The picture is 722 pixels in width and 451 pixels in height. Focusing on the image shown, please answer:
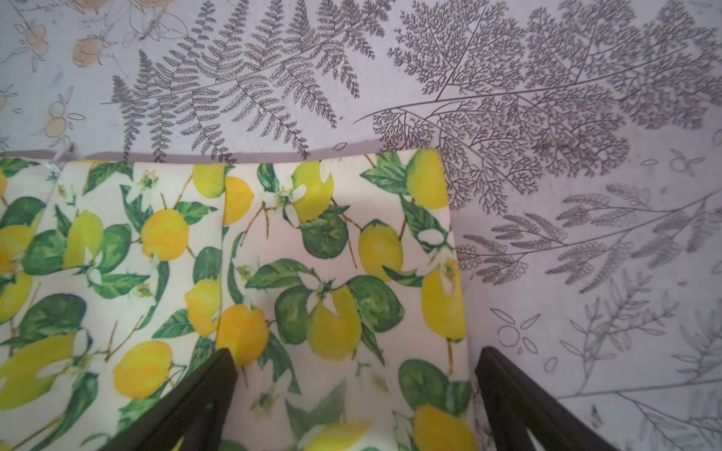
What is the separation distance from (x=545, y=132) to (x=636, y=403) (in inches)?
4.20

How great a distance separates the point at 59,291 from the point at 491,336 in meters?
0.19

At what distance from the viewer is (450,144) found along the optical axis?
0.12 m

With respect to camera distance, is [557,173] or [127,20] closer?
[557,173]

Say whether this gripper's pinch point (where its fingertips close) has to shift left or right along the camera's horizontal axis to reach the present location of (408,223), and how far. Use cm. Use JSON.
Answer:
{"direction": "right", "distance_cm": 2.0}

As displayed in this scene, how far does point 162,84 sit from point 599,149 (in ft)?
0.72

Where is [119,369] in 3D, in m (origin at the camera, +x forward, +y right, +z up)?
(0.106, -0.099, -0.058)

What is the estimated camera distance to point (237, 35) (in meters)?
0.14

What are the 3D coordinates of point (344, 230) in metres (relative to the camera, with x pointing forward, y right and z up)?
(0.103, -0.005, -0.004)

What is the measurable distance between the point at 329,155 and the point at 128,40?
0.14 meters

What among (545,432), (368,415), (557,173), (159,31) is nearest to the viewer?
(545,432)

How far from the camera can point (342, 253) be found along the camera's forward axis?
0.10 m

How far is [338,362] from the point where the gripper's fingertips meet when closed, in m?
0.007

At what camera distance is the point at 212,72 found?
5.32 inches

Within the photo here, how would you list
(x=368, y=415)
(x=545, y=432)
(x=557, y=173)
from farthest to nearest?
(x=557, y=173)
(x=368, y=415)
(x=545, y=432)

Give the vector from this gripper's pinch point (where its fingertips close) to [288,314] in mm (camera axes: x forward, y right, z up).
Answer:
(5, -28, 16)

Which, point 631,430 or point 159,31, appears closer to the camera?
point 631,430

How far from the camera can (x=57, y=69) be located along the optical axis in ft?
0.47

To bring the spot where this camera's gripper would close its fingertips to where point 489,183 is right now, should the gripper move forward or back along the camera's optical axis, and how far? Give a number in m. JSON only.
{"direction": "forward", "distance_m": 0.019}

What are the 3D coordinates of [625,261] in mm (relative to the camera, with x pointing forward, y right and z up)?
(104, 111, -16)

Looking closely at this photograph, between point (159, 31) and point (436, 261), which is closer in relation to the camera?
point (436, 261)

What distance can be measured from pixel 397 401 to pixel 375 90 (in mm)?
126

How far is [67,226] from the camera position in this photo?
117 mm

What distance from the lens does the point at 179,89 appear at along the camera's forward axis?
0.14m

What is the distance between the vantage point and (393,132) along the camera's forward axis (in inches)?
4.79

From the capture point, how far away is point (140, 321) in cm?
10.8

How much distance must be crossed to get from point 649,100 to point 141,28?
261mm
